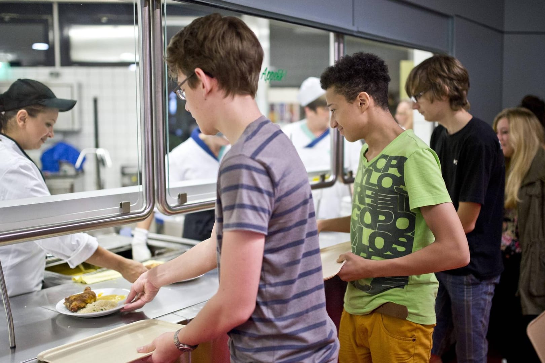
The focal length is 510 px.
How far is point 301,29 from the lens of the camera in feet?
8.16

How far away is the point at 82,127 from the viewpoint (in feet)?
16.2

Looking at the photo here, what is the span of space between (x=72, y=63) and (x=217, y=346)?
13.1 ft

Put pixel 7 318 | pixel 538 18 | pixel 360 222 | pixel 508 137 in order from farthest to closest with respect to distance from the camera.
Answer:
pixel 538 18 → pixel 508 137 → pixel 360 222 → pixel 7 318

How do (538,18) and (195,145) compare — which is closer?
(195,145)

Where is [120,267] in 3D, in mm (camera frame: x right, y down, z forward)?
(-523, 296, 1773)

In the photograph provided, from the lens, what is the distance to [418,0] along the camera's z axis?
285 centimetres

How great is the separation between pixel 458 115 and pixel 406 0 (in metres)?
1.07

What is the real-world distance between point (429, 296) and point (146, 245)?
63.8 inches

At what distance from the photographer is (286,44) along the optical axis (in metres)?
3.71

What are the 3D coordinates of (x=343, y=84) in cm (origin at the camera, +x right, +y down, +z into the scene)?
(20, -28, 147)

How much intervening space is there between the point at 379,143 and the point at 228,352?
764mm

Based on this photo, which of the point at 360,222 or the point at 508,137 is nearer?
the point at 360,222

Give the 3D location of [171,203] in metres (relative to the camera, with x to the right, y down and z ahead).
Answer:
(-0.36, 0.08, 1.84)

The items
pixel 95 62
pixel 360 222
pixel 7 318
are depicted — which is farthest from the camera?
pixel 95 62

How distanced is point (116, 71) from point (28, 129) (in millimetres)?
3519

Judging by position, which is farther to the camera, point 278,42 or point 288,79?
point 278,42

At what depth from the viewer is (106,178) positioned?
16.0 ft

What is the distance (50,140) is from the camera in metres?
4.74

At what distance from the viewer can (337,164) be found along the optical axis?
8.84 feet

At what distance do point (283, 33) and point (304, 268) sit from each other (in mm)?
3193

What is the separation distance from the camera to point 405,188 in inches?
54.9

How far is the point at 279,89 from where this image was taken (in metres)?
5.12
